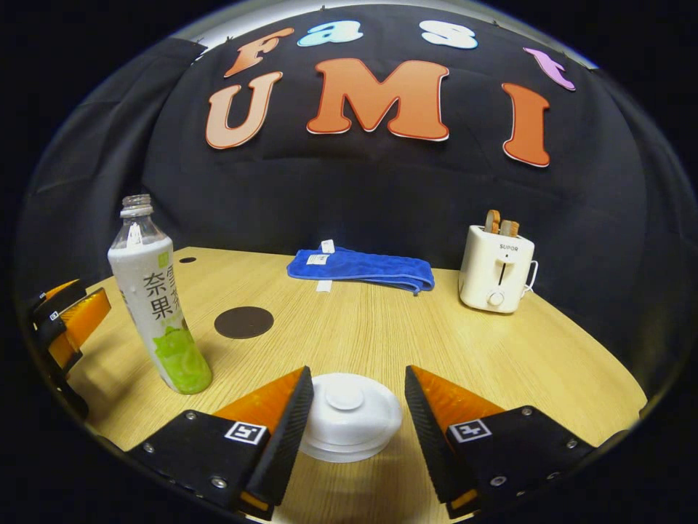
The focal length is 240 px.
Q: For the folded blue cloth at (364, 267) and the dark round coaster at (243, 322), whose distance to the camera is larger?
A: folded blue cloth
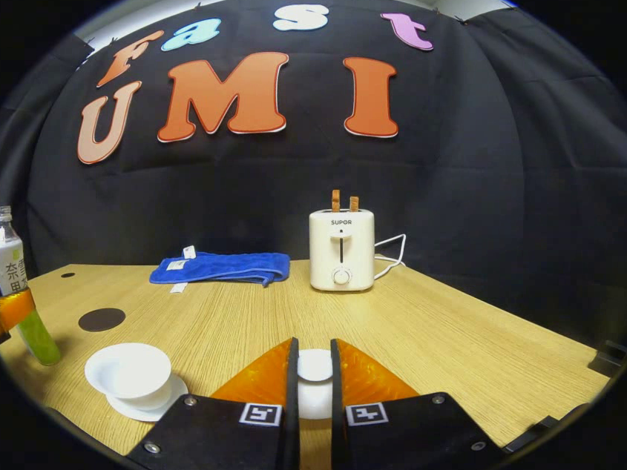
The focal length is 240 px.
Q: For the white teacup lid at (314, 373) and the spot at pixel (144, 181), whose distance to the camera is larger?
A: spot at pixel (144, 181)
